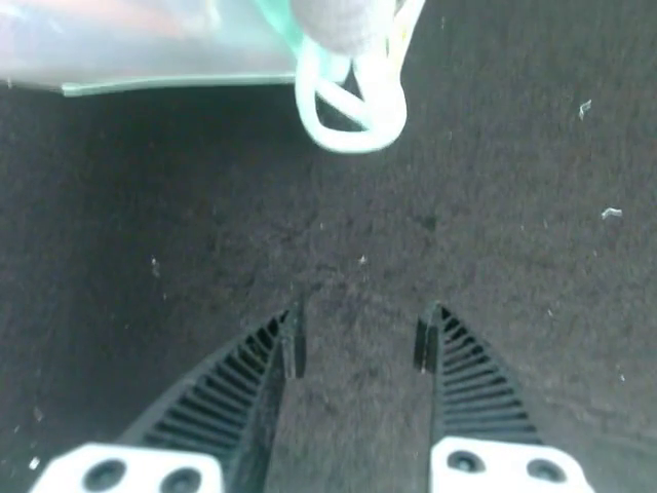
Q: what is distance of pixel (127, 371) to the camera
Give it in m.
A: Roughly 0.226 meters from the viewpoint.
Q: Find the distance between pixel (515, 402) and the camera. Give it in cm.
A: It's roughly 9.1 centimeters from the lens.
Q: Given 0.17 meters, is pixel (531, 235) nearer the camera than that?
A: no
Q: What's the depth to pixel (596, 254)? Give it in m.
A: Its depth is about 0.223 meters.
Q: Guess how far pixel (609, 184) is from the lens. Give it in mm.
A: Around 223 millimeters.
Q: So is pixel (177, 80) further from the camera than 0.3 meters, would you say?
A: no
